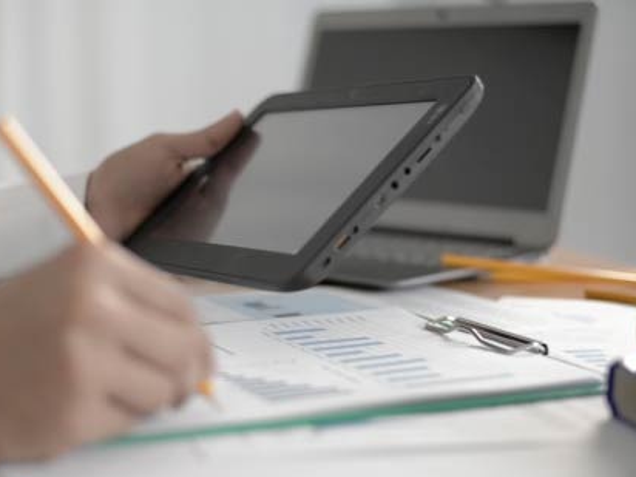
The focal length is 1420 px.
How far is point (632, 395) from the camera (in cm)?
64.4
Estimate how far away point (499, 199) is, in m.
1.161
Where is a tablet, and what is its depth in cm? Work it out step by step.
Location: (303, 181)
Edges: (158, 264), (479, 82)
Span in pixels = sqrt((479 - 158)**2 + (264 - 82)**2) = 369 px
Physical span ~ 22.4 cm
Distance = focal length * physical span / span in pixels = 1420 * 22.4 / 369 = 86.2 cm
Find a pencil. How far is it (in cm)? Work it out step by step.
Location: (57, 195)
Edges: (2, 118), (212, 399)
Span in pixels = sqrt((212 - 2)**2 + (399 - 118)**2) = 351 px
Physical span ~ 15.8 cm
Distance = focal length * physical span / span in pixels = 1420 * 15.8 / 351 = 63.9 cm
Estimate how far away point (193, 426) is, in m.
0.615
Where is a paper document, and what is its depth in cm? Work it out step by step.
Location: (343, 365)
Edges: (135, 434), (593, 374)
Span in pixels = sqrt((593 - 135)**2 + (434 - 374)**2) = 462 px
Physical span ~ 22.7 cm
Distance = focal length * physical span / span in pixels = 1420 * 22.7 / 462 = 69.8 cm
